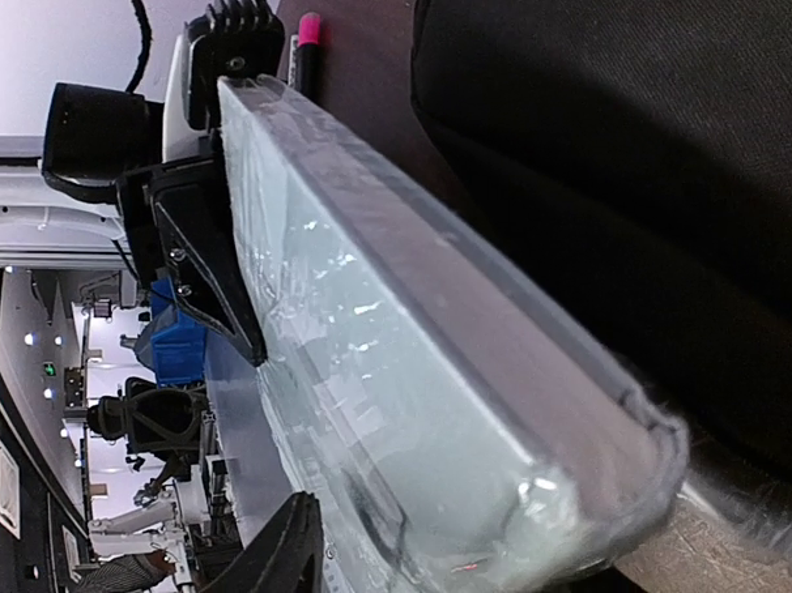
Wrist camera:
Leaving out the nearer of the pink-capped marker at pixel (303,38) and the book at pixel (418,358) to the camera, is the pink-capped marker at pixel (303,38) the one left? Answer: yes
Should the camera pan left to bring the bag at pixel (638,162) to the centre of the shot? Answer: no
